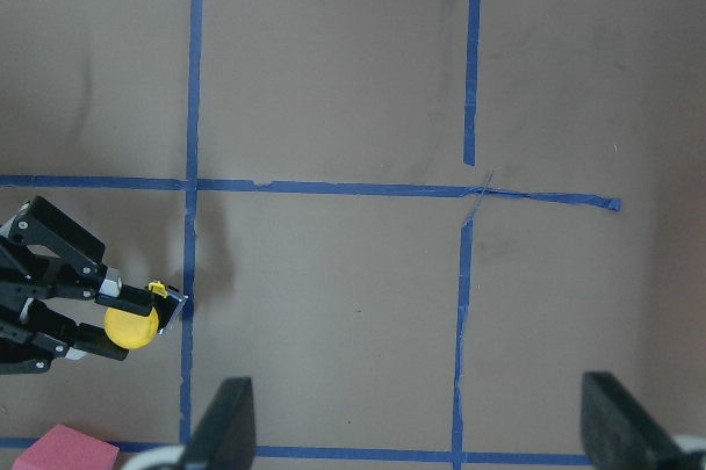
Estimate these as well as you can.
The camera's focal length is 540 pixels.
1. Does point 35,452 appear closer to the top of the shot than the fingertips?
no
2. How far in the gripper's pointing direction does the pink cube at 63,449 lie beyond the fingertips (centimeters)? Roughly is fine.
27 cm
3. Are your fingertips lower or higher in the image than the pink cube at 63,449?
higher
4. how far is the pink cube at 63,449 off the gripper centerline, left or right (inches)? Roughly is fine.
left by 11 in
